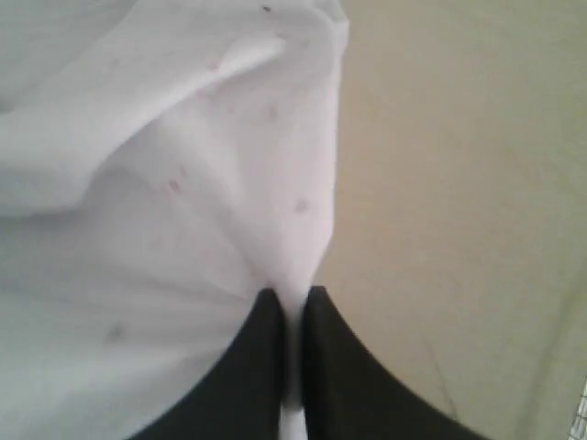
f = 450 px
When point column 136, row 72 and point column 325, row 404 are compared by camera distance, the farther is point column 136, row 72.
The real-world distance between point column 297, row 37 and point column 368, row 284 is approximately 0.098 m.
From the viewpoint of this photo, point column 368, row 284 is 0.171 m away.
